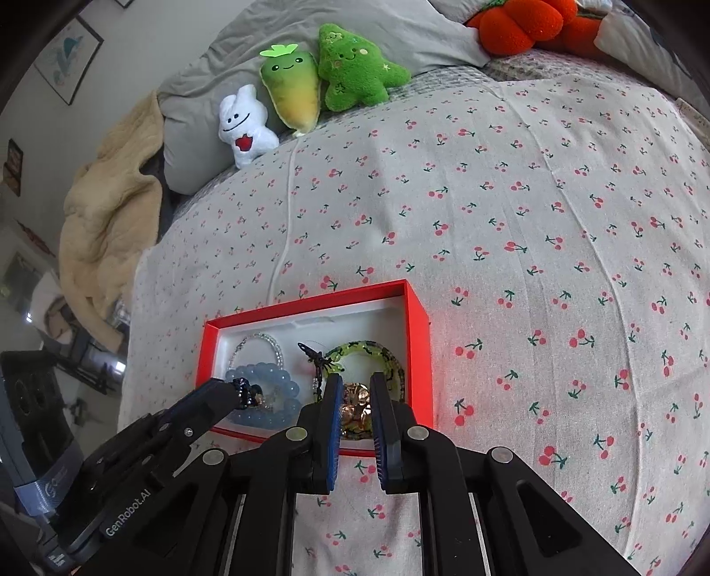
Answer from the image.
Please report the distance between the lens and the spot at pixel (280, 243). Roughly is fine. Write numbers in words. Thirty-one centimetres
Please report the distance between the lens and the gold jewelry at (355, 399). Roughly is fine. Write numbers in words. Fourteen centimetres
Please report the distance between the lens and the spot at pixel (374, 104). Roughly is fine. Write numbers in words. Thirty-nine centimetres
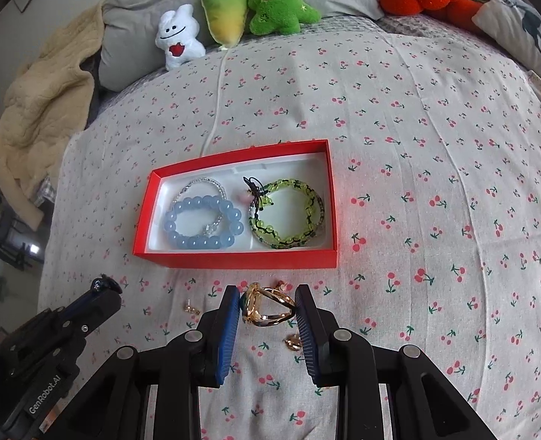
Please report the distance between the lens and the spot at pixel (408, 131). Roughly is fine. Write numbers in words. Twenty-two centimetres
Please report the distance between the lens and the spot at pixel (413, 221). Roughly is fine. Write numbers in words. Eighteen centimetres
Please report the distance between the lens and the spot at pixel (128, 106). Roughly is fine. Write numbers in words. Thirty-eight centimetres
